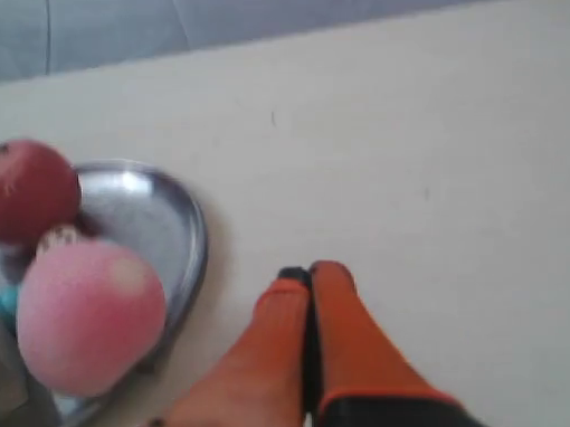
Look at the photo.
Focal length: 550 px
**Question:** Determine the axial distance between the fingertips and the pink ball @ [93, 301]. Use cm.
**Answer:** 13.1 centimetres

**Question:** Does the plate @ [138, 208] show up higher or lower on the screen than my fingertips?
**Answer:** higher

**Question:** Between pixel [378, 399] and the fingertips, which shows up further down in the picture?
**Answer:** pixel [378, 399]

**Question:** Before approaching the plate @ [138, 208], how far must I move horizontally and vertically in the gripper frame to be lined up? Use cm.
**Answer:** 13.8 centimetres left, then 12.0 centimetres down

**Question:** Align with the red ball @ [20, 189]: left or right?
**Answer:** left

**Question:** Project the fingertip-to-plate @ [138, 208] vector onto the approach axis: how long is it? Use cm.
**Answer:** 30.6 centimetres

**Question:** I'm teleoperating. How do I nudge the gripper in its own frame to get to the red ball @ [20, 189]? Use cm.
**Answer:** 20.1 centimetres left, then 8.2 centimetres down, then 25.8 centimetres forward

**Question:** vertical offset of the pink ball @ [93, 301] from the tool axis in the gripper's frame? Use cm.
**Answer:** 8.8 centimetres down

